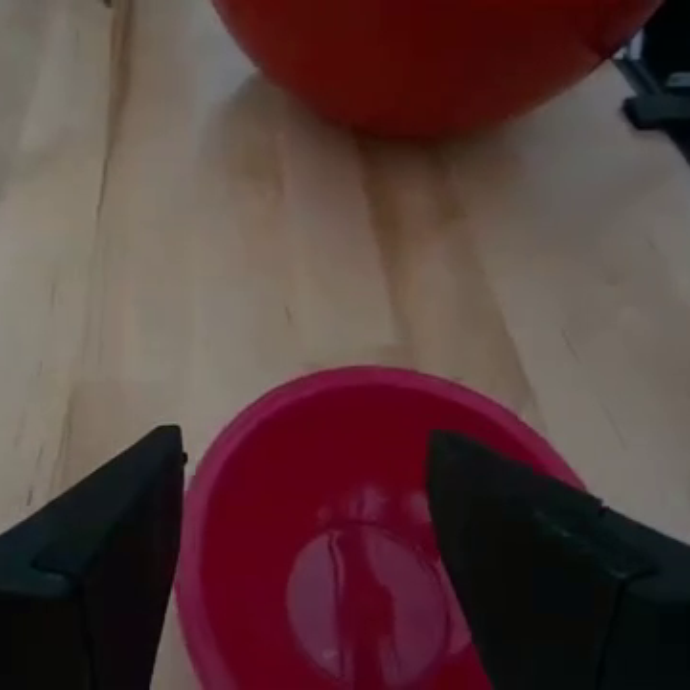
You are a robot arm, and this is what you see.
**Question:** How far are the gripper fingertips from the small pink bowl at (382, 528)?
**Answer:** roughly 11.9 centimetres

